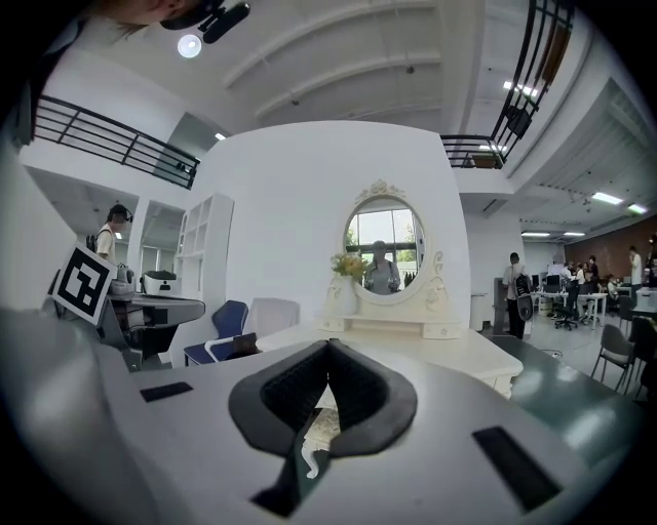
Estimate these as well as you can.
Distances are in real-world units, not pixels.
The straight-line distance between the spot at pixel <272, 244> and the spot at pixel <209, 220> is 77.9 cm.
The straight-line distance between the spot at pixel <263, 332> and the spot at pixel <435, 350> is 106.3 cm.
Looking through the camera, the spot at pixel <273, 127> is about 143.8 cm away.
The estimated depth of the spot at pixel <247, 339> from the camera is 97.2 cm.
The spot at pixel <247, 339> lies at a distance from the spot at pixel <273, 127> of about 222.8 cm.
